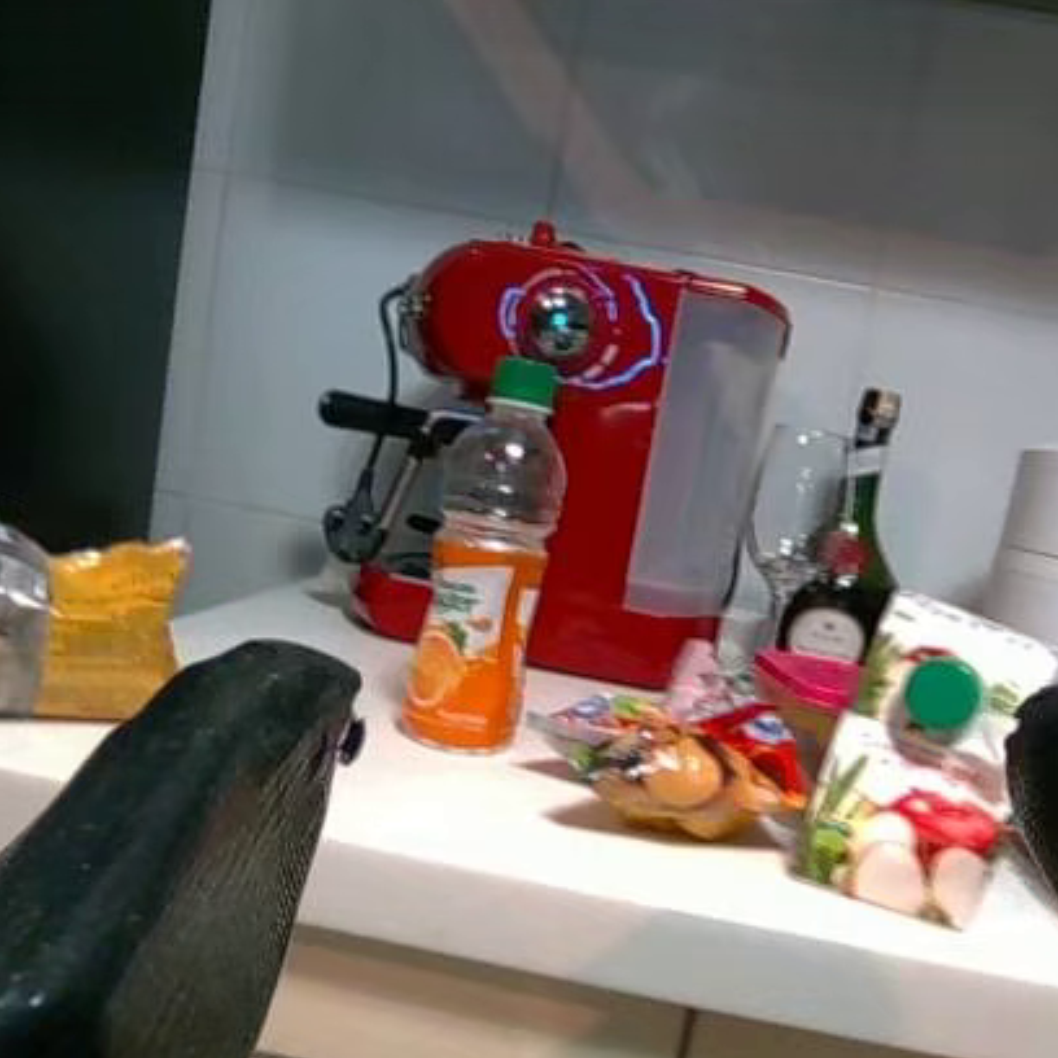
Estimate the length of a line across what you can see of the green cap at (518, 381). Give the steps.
Real span ≈ 3.0 cm
Endpoints: (493, 375), (553, 390)
Apparent span = √((553 − 493)² + (390 − 375)²) = 62 px
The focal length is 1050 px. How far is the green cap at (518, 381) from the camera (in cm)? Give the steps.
Depth = focal length × real span / apparent span = 1050 × 3.0 / 62 = 50.8 cm
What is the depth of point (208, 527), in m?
0.92
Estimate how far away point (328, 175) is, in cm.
89.0
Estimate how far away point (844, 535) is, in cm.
80.0
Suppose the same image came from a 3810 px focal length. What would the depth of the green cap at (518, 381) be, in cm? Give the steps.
Depth = focal length × real span / apparent span = 3810 × 3.0 / 62 = 184.4 cm
